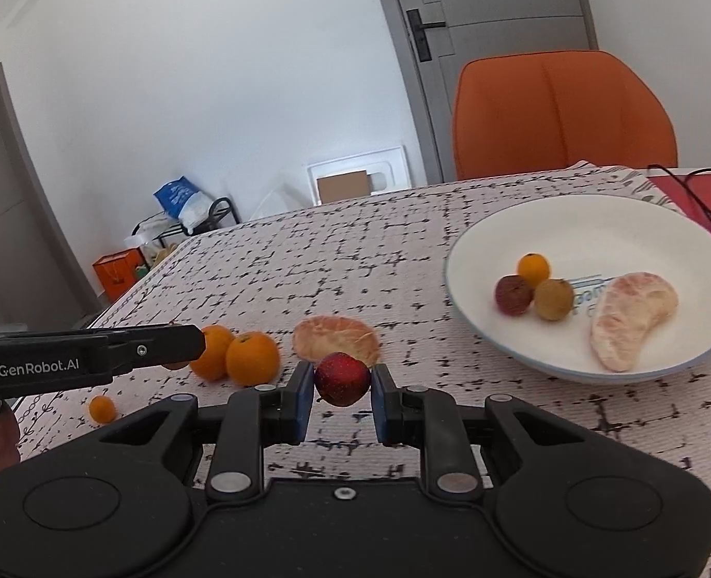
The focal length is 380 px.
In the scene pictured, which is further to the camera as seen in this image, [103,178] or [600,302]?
[103,178]

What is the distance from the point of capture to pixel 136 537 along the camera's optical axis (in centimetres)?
3.9

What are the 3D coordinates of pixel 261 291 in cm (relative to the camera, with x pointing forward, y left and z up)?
(36.5, 9.0, -0.2)

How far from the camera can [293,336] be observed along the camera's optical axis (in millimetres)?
279

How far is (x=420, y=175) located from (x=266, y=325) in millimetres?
1527

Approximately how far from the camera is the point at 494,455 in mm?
79

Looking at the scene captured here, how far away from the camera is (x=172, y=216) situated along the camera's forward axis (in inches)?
73.11

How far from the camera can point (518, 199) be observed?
0.382 m

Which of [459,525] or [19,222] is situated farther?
[19,222]

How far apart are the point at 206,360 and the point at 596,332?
0.253 meters

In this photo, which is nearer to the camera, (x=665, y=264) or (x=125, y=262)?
(x=665, y=264)

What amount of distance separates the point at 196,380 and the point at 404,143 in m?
1.571

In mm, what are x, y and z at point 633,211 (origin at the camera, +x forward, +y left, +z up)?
(250, -227, 61)

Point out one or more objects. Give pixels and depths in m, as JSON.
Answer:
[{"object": "small dark red round fruit", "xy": [342, 378], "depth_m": 0.126}, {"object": "tiny orange kumquat-sized fruit", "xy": [103, 409], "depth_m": 0.250}, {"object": "shallow white ceramic bowl", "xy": [593, 227], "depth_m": 0.270}, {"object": "yellow-brown fruit", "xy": [553, 298], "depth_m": 0.216}, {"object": "peeled pinkish citrus segment", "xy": [632, 318], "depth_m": 0.183}, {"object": "small orange fruit", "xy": [533, 269], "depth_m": 0.245}]

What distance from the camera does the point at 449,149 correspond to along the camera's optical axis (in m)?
1.587

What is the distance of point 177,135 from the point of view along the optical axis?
1.800 meters

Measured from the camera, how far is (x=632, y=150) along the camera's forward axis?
1.889 feet

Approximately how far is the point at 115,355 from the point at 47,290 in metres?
2.786
